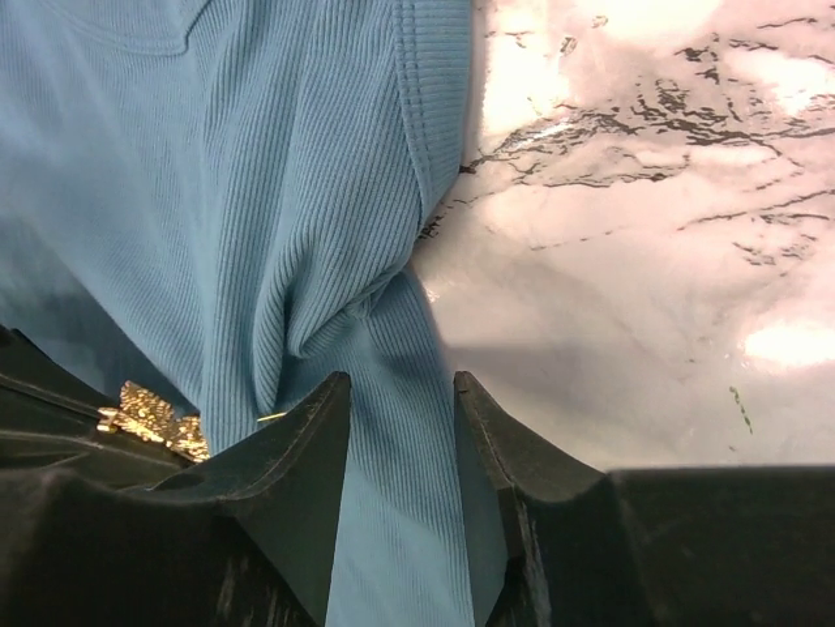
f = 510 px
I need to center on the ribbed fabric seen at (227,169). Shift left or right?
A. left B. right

A. left

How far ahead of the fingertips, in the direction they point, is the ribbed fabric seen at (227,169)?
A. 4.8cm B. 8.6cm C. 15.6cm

A. 4.8cm

